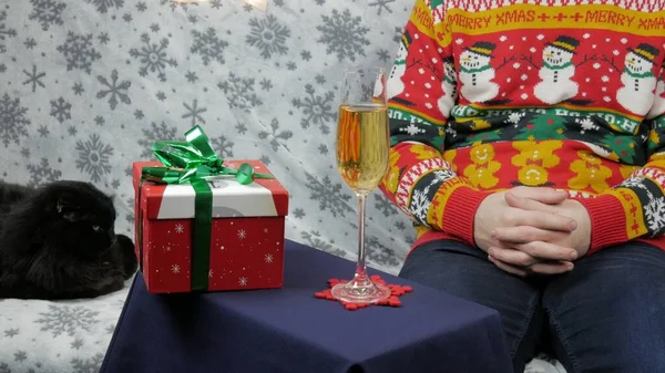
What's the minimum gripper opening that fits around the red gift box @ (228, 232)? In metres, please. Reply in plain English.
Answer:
From the image, the width of the red gift box @ (228, 232) is estimated at 0.15m.
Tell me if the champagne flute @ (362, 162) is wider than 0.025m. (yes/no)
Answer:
Yes
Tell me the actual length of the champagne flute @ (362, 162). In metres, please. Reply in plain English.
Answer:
The overall length of the champagne flute @ (362, 162) works out to 0.22m.
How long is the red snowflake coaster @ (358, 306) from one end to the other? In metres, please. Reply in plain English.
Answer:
The real-world length of the red snowflake coaster @ (358, 306) comes to approximately 0.10m.
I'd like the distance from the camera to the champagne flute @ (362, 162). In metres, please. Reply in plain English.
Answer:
In camera coordinates, the champagne flute @ (362, 162) has a depth of 1.22m.
